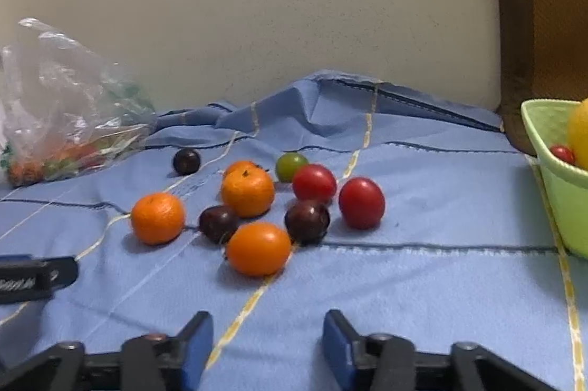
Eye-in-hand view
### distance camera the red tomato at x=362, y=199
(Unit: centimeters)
22.5 cm

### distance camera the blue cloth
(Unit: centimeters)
18.9 cm

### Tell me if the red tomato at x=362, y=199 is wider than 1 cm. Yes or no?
Yes

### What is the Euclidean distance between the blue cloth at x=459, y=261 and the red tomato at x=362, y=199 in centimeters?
6.7 cm

